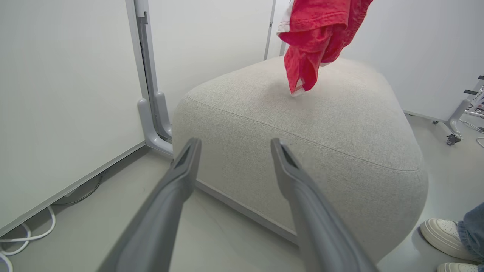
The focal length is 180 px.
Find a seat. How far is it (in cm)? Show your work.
Location: (303, 124)
Edges: (173, 114), (427, 177)
Apparent size = √((427 − 173)² + (177 − 114)²) = 262 px
Physical size ≈ 52.9 cm
Depth = focal length × physical size ÷ apparent size = 180 × 52.9 ÷ 262 = 36.3 cm
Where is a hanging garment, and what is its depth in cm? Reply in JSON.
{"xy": [317, 38], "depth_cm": 30.4}
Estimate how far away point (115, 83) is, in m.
0.525
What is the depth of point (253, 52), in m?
1.301
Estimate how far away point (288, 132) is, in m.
0.340
